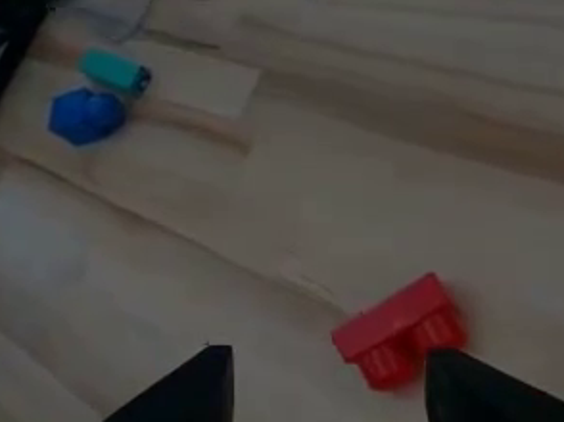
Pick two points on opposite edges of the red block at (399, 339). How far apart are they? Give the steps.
Real size ~ 5.9 cm
Edges: (357, 365), (457, 305)
Apparent size = sqrt((457 - 357)**2 + (365 - 305)**2) = 117 px
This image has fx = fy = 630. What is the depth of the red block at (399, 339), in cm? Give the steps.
Depth = focal length * real size / apparent size = 630 * 5.9 / 117 = 31.8 cm
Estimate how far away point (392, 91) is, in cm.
39.8
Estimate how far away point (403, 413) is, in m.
0.334
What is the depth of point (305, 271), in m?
0.391
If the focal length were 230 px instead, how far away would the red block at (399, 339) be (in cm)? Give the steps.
Depth = focal length * real size / apparent size = 230 * 5.9 / 117 = 11.6 cm
